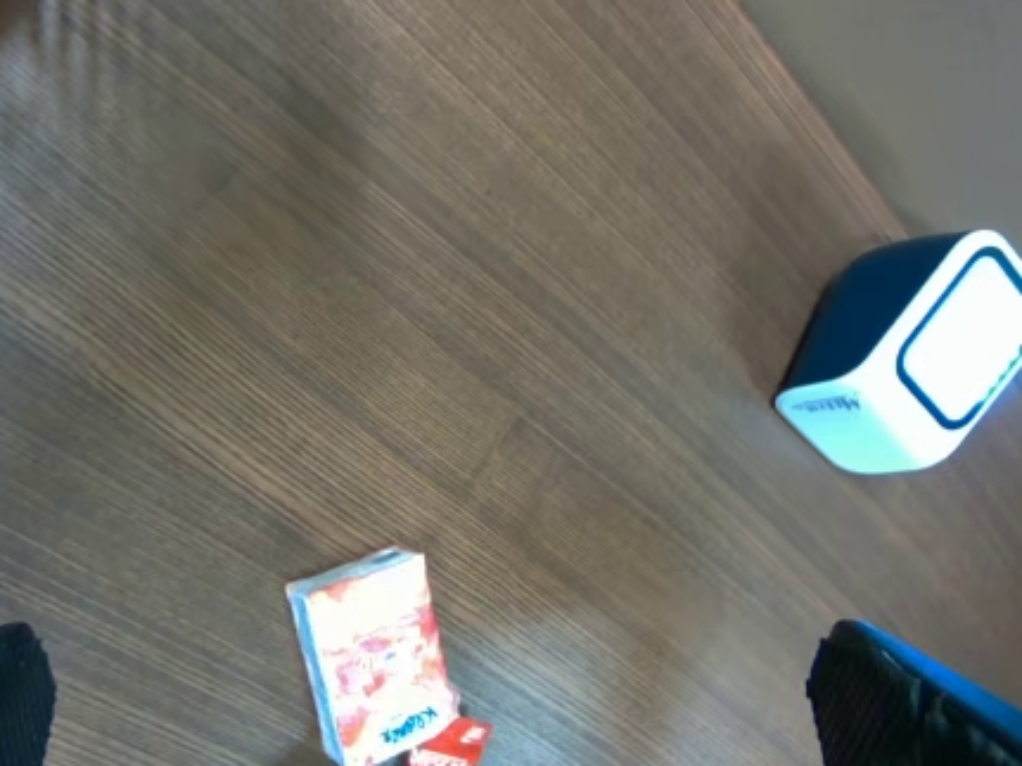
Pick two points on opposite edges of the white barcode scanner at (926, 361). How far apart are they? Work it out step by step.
Real size ~ 10.5 cm
Edge pixels: (842, 273), (978, 416)
Apparent size = sqrt((978 - 842)**2 + (416 - 273)**2) = 197 px
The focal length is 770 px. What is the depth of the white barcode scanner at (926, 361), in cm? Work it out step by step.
Distance = focal length * real size / apparent size = 770 * 10.5 / 197 = 41.0 cm
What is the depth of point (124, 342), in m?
0.285
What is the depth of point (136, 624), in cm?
28.4
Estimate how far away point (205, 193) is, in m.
0.300
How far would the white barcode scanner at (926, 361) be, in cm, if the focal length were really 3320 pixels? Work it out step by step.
Distance = focal length * real size / apparent size = 3320 * 10.5 / 197 = 177.0 cm
